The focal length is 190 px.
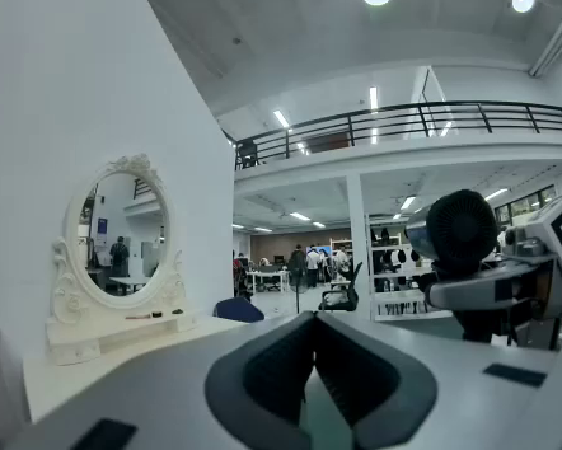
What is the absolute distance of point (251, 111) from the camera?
4.683m

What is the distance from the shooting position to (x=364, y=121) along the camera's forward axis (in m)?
3.008

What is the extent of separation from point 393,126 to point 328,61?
6.402 ft

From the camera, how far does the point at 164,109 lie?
92.6 centimetres

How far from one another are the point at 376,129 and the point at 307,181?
163.4 cm

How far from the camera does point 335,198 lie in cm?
405.1

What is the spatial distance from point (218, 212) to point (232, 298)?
0.644m

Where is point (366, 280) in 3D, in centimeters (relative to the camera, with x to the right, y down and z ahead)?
(116.8, 78.1, 244.1)

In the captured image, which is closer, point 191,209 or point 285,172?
point 191,209

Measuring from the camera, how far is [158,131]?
899 millimetres

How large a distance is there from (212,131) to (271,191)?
7.697 ft

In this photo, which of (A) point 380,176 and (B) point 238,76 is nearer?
(A) point 380,176

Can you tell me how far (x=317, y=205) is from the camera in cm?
459.2

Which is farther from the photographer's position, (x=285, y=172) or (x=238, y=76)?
(x=238, y=76)

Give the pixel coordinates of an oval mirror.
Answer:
[117, 230]

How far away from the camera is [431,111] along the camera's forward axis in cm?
241.7

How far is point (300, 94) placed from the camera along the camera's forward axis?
411.5 centimetres

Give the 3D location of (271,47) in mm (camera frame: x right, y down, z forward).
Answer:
(-311, -3530, 3025)
